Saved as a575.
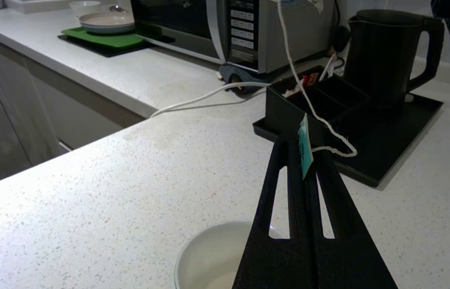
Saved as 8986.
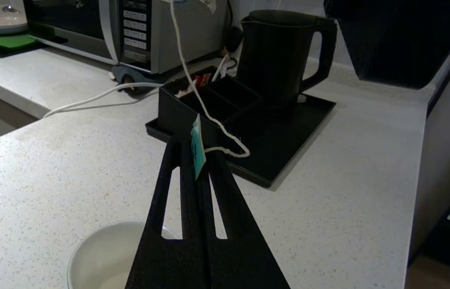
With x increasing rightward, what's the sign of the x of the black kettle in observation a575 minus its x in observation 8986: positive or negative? positive
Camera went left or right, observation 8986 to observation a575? left
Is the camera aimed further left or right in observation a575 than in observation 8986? left
